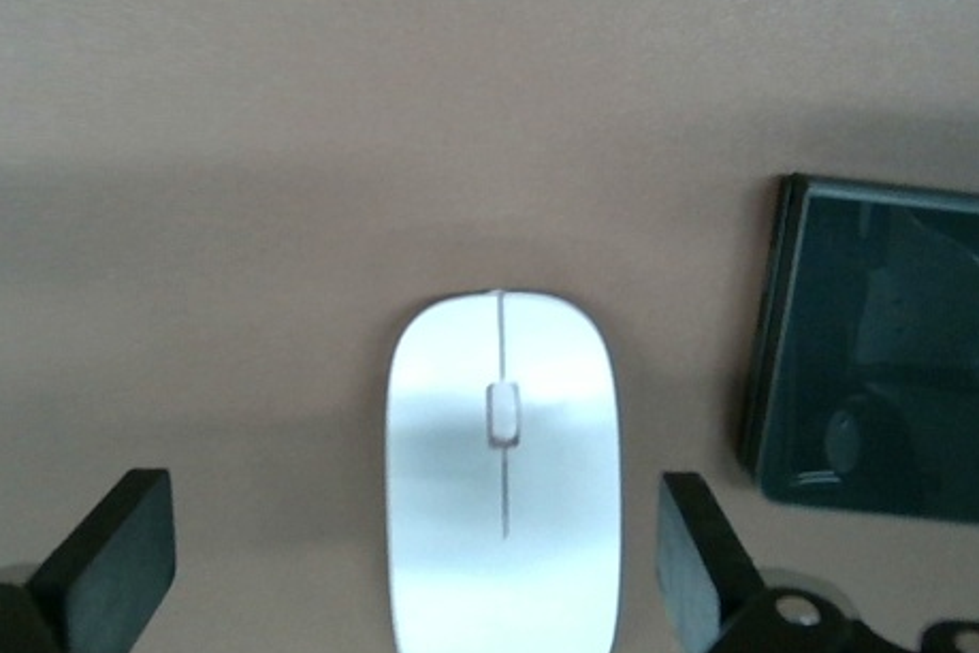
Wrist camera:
Q: if the hand moves 6 cm straight ahead, does it still fall short of the white mouse @ (500, 489)
A) Yes B) No
A: B
Q: Which way should the end effector shift to line up with the white mouse @ (500, 489), left or right?
A) left B) right
A: B
